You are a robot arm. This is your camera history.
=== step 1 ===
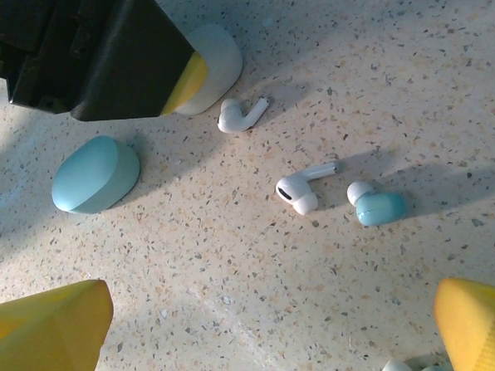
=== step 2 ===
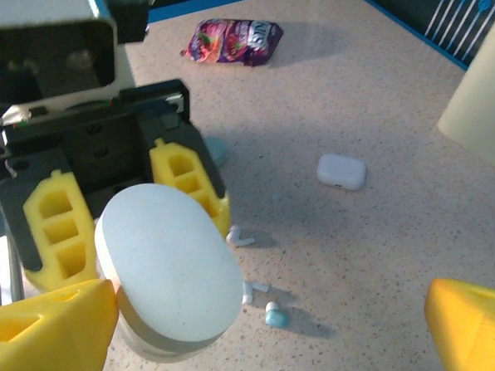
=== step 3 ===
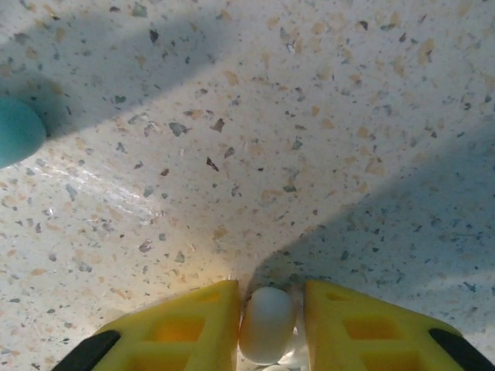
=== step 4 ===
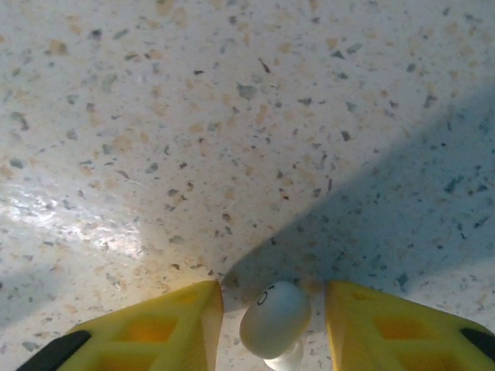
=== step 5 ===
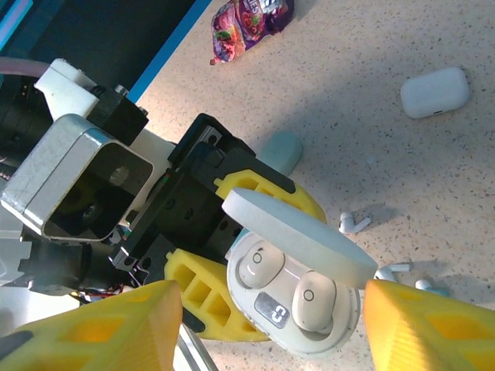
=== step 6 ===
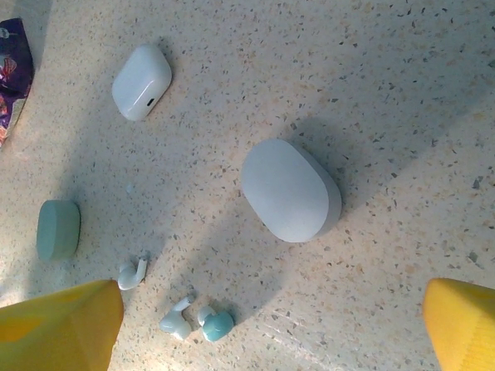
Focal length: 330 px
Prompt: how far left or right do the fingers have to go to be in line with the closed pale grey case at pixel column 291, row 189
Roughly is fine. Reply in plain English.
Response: 1 cm to the right.

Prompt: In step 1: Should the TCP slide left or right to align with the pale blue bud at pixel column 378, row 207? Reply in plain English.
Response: Should be right.

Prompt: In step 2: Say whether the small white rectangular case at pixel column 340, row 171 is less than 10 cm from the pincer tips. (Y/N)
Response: N

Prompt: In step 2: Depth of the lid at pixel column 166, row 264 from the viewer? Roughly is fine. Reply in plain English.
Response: Depth: 10 cm.

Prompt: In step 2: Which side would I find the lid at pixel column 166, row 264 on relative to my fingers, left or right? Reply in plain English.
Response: Going by the photo, left.

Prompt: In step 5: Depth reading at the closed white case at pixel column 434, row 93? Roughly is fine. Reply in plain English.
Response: Approximately 32 cm.

